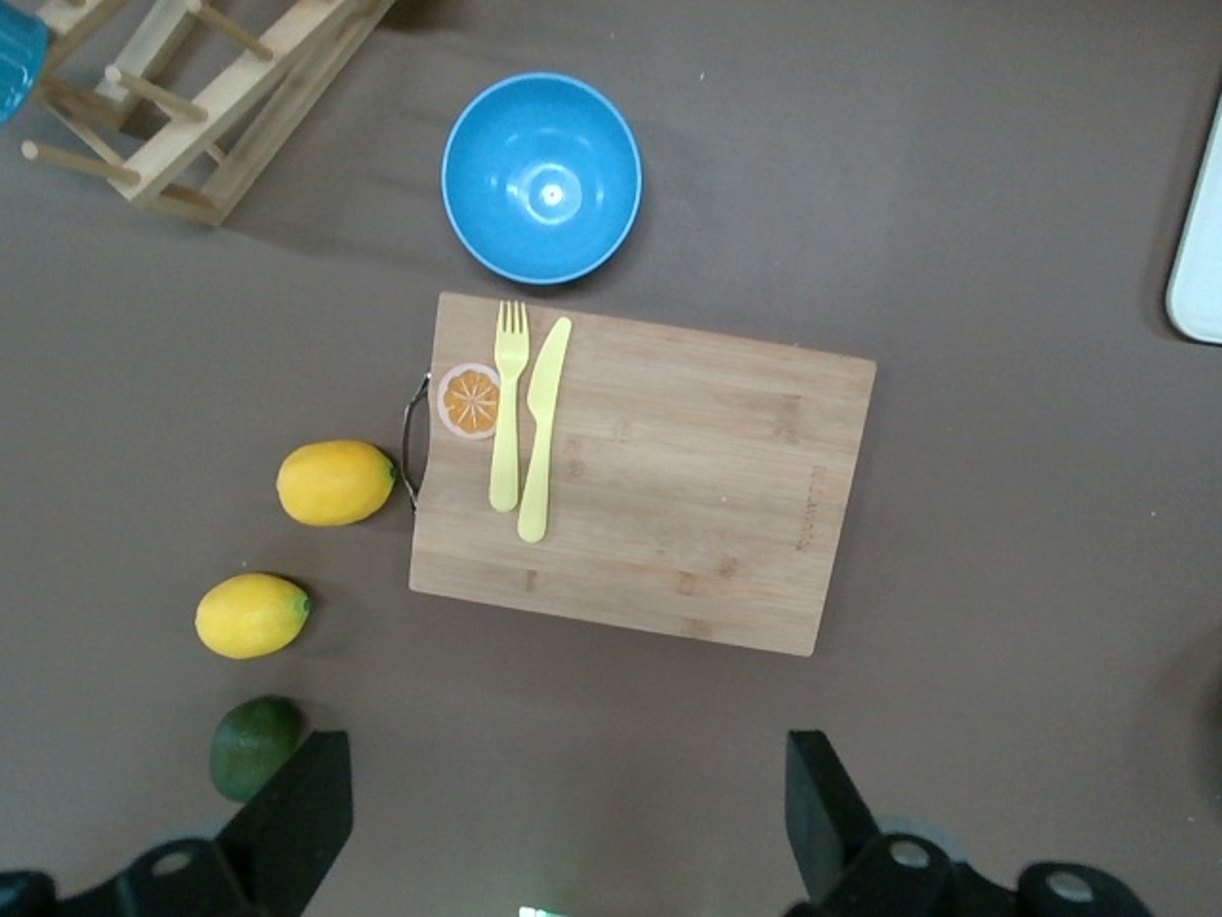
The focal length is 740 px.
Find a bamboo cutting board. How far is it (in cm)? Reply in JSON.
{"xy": [642, 495], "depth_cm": 57.1}
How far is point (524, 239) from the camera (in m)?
0.535
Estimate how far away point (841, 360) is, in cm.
54.6
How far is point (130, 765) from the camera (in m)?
0.644
